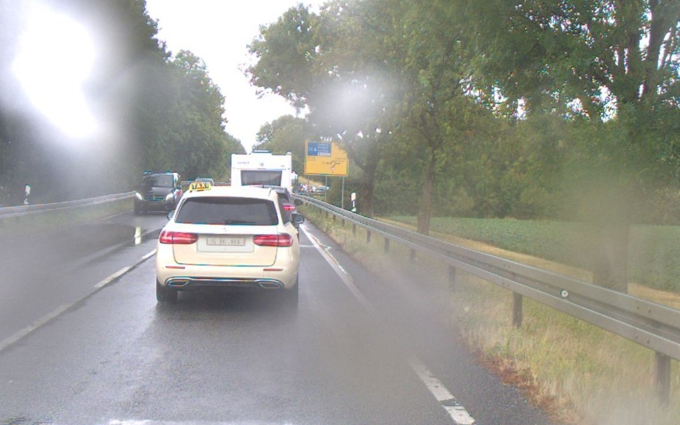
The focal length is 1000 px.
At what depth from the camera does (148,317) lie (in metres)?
11.6

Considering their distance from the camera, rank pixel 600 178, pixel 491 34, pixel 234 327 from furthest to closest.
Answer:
1. pixel 491 34
2. pixel 600 178
3. pixel 234 327

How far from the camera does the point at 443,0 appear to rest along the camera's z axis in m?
15.3

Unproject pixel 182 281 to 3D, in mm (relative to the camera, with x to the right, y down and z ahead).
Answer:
(-1876, 789, 11889)

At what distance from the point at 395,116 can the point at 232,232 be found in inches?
879

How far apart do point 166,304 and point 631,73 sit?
8.53 metres

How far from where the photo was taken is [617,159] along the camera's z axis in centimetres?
1337

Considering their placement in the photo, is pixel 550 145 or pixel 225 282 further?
pixel 550 145

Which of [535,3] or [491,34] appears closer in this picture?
[491,34]

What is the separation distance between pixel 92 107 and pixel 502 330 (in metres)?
37.8

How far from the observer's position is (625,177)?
13.2 meters

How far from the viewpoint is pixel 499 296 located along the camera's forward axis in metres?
14.7

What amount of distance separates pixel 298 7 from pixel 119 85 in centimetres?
1099

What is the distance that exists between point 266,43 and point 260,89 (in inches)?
279

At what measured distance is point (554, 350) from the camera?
9242 mm

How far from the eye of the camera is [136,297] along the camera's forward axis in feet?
44.4

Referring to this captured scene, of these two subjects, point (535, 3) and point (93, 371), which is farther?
point (535, 3)

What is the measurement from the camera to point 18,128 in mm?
42917

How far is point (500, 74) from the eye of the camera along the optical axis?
54.1ft

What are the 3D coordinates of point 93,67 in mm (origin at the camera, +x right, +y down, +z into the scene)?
(-11344, -6357, 45509)

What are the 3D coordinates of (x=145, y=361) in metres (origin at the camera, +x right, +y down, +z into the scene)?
(-1.69, 1.24, 8.68)

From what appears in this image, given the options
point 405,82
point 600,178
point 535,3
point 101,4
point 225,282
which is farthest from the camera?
point 101,4

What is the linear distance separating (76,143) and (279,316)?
1384 inches
